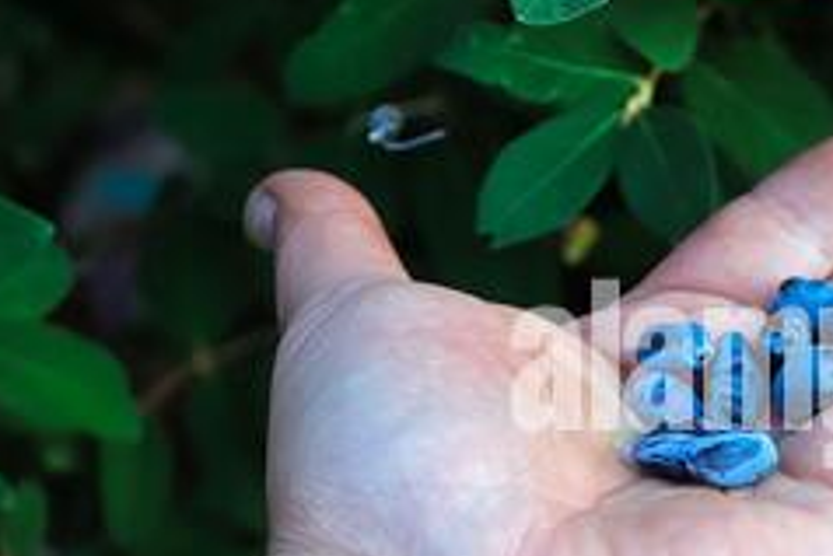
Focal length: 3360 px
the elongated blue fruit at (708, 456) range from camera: 57.2 cm
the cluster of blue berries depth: 60.7 cm
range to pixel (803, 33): 69.2 cm
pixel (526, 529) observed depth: 55.5 cm
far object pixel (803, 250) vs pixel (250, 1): pixel (250, 1)
